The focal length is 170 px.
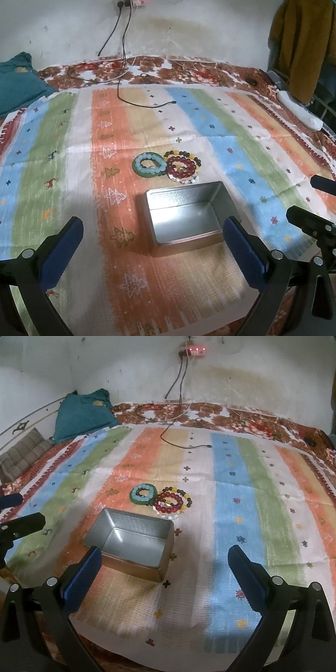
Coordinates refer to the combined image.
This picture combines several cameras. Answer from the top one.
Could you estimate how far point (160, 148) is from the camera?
43.3 centimetres

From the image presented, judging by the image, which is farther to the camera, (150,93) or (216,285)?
(150,93)

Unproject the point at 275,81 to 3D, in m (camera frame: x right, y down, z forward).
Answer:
(0.858, -0.678, 1.031)

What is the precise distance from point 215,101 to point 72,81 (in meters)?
0.696

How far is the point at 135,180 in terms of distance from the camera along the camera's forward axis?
35.1cm

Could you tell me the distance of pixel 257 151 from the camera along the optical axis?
0.497 metres

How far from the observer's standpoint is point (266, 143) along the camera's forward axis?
0.549 metres

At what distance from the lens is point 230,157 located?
1.476 ft

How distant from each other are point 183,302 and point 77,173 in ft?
1.048

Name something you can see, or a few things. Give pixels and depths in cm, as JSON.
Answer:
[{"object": "tin", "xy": [186, 218], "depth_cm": 30.4}]

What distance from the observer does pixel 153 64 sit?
0.859 m

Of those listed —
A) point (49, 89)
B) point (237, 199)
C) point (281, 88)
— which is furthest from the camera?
point (281, 88)

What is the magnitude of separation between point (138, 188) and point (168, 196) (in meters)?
0.080

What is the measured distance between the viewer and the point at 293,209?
12.3 cm

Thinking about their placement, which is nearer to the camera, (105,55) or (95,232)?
(95,232)

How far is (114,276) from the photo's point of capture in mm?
208

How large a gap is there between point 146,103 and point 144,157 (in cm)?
28.8

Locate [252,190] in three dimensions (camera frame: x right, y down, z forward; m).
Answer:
(0.206, 0.052, 0.379)
